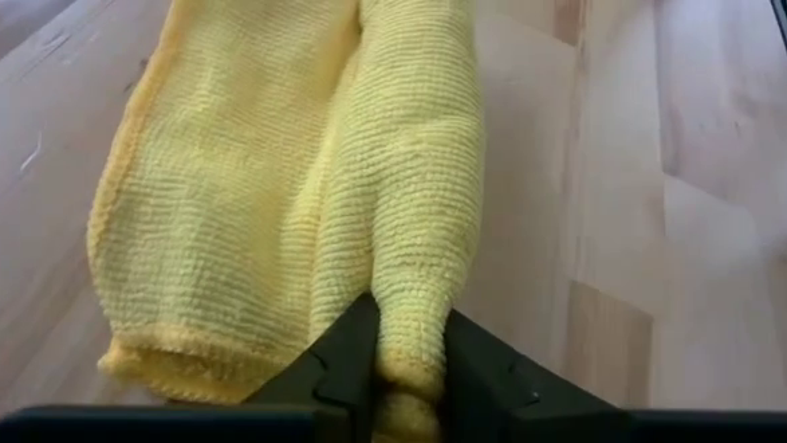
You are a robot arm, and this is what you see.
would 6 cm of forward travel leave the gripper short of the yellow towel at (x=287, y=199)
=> no
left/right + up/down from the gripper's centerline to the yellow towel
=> Shift 3.3 cm left and 2.6 cm up.
